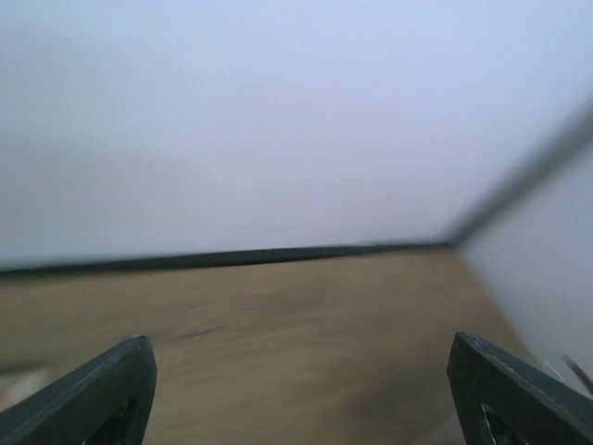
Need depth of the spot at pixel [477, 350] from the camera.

7.9 cm

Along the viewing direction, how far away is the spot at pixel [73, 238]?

39.5 cm

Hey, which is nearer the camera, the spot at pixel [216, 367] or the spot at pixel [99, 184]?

The spot at pixel [99, 184]

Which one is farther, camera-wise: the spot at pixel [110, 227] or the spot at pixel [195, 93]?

The spot at pixel [110, 227]

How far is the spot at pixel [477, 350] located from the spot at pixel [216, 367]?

38.8 cm

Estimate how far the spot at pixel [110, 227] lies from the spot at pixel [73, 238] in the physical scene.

3.9 cm

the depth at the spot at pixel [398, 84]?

41.7 cm

